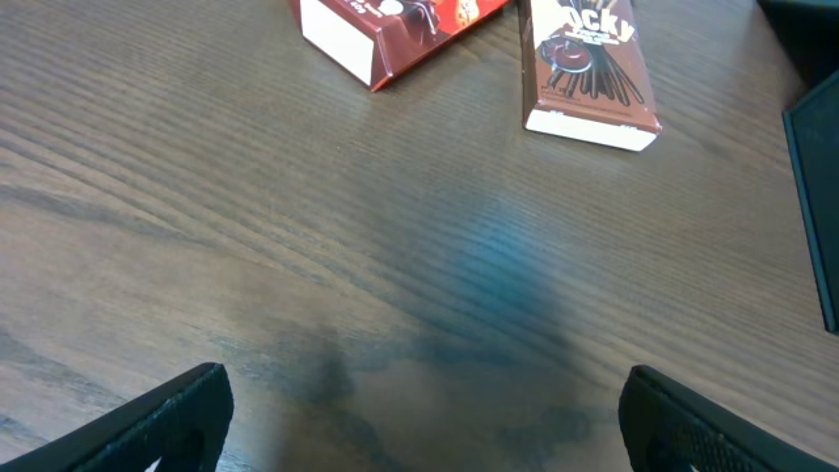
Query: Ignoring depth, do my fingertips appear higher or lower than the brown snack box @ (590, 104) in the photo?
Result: Lower.
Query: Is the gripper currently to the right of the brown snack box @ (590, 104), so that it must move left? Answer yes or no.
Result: No.
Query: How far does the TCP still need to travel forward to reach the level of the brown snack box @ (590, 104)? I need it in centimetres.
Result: Roughly 17.7 cm.
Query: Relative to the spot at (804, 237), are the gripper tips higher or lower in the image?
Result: Lower.
